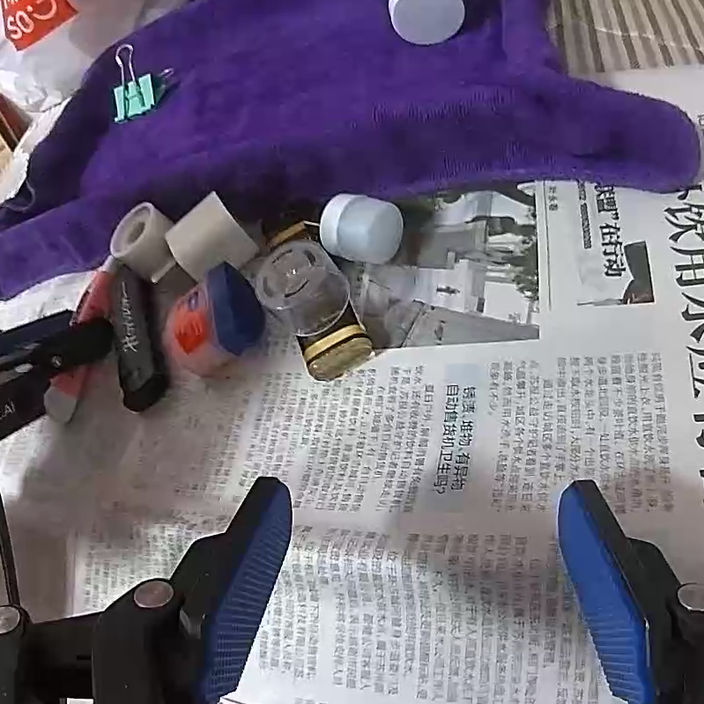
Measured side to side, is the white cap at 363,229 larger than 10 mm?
Yes
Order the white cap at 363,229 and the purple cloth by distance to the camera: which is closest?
The white cap
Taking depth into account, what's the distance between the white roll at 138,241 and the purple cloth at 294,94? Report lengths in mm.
115 mm
